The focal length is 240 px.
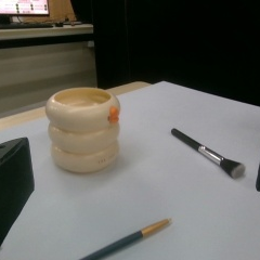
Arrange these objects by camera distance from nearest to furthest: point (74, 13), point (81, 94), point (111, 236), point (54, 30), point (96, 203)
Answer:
point (111, 236) → point (96, 203) → point (81, 94) → point (54, 30) → point (74, 13)

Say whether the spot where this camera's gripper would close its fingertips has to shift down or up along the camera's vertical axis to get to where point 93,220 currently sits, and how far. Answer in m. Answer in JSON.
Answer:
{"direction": "down", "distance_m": 0.092}

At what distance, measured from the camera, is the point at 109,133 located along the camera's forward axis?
0.316 meters

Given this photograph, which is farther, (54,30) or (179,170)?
(54,30)

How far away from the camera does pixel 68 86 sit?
1822 mm

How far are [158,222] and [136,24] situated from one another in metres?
1.419

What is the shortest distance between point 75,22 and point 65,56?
0.458 meters

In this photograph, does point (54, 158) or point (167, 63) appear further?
point (167, 63)

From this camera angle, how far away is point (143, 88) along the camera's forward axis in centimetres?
68.5

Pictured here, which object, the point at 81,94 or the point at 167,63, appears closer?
the point at 81,94

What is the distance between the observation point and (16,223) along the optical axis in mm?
247

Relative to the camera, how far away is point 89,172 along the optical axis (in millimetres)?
329

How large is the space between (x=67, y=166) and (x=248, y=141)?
1.050ft

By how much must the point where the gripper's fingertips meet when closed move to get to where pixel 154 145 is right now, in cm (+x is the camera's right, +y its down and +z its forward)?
(3.6, 1.9, 28.9)

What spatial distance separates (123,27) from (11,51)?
0.717 metres

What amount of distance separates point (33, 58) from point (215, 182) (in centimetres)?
152.5

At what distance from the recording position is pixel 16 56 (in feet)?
4.741

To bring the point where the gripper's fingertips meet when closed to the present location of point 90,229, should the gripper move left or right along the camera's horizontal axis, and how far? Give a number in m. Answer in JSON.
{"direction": "left", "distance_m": 0.047}

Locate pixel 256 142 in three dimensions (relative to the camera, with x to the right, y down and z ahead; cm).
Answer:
(22.6, 2.2, 42.9)

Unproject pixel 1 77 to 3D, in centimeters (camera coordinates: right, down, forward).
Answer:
(-79.4, -32.5, 141.5)

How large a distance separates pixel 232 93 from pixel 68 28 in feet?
3.894

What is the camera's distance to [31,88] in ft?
5.229

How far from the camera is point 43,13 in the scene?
1731 mm

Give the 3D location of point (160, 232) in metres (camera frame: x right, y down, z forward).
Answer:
(0.032, 0.108, 0.249)

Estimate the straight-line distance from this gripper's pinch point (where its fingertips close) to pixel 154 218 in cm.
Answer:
17.8

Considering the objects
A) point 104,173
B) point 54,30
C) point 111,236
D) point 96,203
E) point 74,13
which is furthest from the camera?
point 74,13

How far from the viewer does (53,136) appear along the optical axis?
31.1cm
